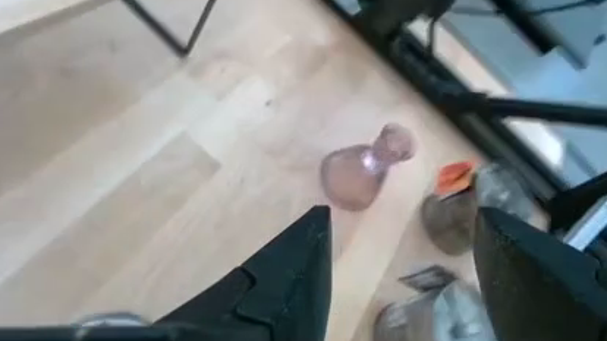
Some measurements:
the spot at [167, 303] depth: 15 inches
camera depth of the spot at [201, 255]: 16 inches
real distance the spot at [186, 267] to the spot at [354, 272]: 6 inches
